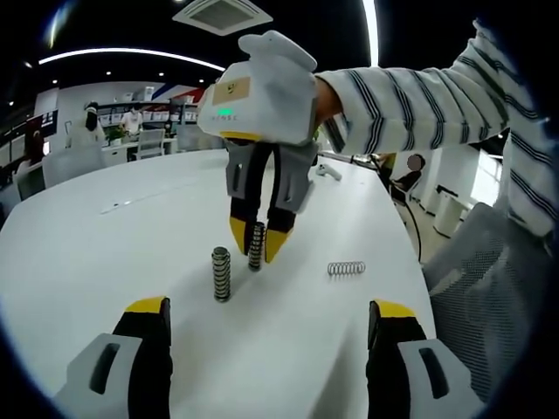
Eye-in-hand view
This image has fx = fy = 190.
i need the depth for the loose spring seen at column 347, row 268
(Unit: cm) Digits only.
22.8

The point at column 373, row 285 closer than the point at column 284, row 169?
no

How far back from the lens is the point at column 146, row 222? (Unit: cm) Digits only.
26.4

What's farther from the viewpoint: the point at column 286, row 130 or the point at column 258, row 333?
point at column 258, row 333

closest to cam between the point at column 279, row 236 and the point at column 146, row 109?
point at column 279, row 236

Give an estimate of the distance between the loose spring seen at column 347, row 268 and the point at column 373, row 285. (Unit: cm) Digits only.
4.4

